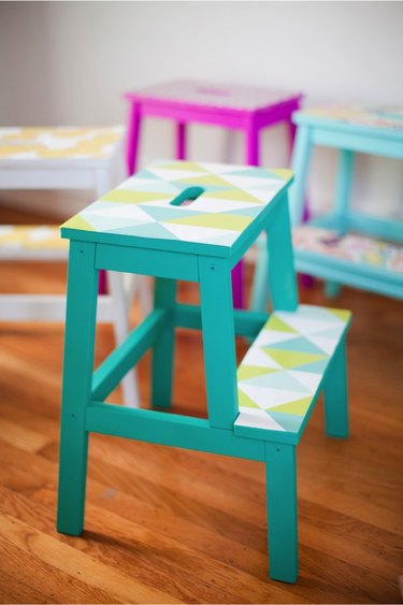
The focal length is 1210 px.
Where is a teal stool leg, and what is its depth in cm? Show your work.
Pixel: (76, 385)
Edge pixels: (70, 533), (83, 243)
Size in the image = √((83 - 70)² + (533 - 243)²) = 290 px
True size ≈ 44.2 cm
Distance from the camera = focal length × true size / size in the image = 1210 × 44.2 / 290 = 184.4 cm
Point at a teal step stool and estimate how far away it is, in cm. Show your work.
Pixel: (205, 255)
Edge pixels: (160, 164), (273, 577)
Size in the image = √((273 - 160)² + (577 - 164)²) = 428 px
True size ≈ 65.0 cm
Distance from the camera = focal length × true size / size in the image = 1210 × 65.0 / 428 = 183.8 cm
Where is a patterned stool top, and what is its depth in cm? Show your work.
Pixel: (189, 219)
Edge pixels: (62, 226), (290, 181)
Size in the image = √((290 - 62)² + (226 - 181)²) = 232 px
True size ≈ 35.5 cm
Distance from the camera = focal length × true size / size in the image = 1210 × 35.5 / 232 = 185.2 cm
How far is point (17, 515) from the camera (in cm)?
196.3
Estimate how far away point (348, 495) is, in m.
2.02
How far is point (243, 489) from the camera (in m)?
2.04
